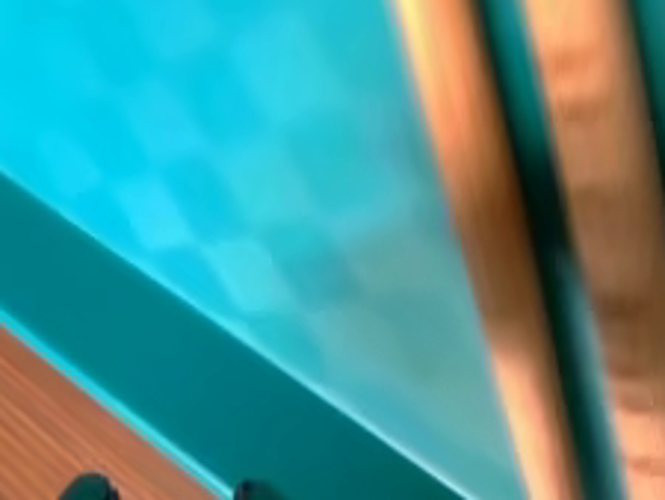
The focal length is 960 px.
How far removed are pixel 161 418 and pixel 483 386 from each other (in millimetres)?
47

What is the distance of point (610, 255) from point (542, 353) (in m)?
0.018

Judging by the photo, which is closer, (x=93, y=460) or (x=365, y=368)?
(x=365, y=368)

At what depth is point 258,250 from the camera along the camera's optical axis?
0.429 ft

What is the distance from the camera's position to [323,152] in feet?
0.377

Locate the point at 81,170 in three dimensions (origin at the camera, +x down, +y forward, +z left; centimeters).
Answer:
(-1.2, 14.4, 3.9)

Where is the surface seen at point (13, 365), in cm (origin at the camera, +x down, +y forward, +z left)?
(2.4, 19.6, 6.7)

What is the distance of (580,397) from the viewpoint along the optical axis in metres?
0.109

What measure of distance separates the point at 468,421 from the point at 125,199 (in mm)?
58

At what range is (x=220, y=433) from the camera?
137 millimetres

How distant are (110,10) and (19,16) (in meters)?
0.020

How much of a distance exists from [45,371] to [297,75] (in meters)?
0.103

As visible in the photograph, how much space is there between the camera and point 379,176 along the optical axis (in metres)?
0.112

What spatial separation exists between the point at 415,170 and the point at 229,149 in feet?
0.089

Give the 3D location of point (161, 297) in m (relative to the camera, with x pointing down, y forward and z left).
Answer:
(0.007, 0.145, 0.026)

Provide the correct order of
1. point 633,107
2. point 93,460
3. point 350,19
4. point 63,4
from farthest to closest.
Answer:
1. point 93,460
2. point 63,4
3. point 350,19
4. point 633,107

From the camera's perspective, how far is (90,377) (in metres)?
0.144

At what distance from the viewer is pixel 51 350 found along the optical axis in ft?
0.479

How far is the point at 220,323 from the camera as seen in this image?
143mm

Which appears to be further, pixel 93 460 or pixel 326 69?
pixel 93 460

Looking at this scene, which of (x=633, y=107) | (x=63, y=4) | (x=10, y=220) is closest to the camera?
(x=633, y=107)

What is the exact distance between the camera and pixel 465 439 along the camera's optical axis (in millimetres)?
126

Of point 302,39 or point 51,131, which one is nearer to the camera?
point 302,39
